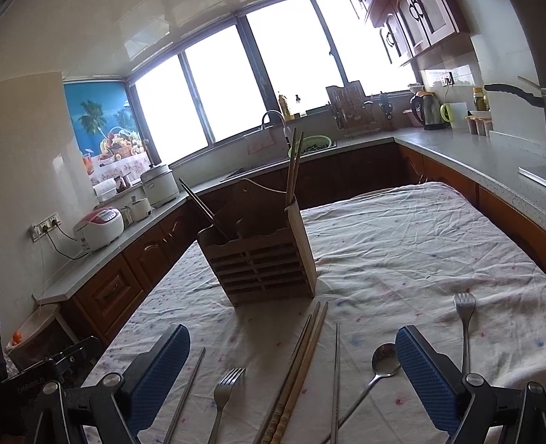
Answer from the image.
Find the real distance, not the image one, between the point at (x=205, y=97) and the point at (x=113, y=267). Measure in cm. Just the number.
180.3
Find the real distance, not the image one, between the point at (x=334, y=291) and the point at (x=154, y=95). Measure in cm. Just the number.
272.6
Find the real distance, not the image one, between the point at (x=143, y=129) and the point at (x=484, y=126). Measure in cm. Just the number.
280.8
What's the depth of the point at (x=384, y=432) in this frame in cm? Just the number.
14.3
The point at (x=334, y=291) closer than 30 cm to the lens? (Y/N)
N
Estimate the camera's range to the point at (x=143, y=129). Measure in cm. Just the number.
233.5
